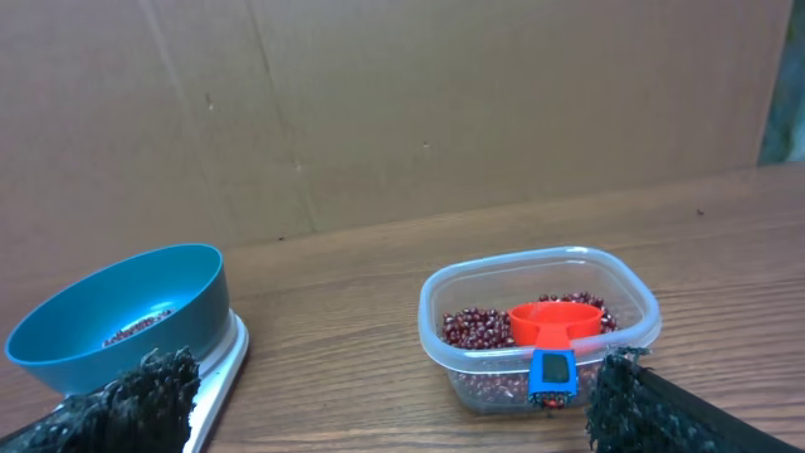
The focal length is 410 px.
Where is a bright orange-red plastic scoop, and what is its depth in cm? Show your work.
Pixel: (551, 327)
Endpoints: (511, 325), (599, 325)
Apparent size = 599 - 511 = 88 px
Actual size ≈ 5.8 cm
Depth = focal length * actual size / apparent size = 410 * 5.8 / 88 = 27.0 cm
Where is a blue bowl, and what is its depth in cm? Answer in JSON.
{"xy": [169, 278], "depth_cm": 43.1}
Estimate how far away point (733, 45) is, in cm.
51.3
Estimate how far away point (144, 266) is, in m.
0.424
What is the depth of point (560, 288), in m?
0.346
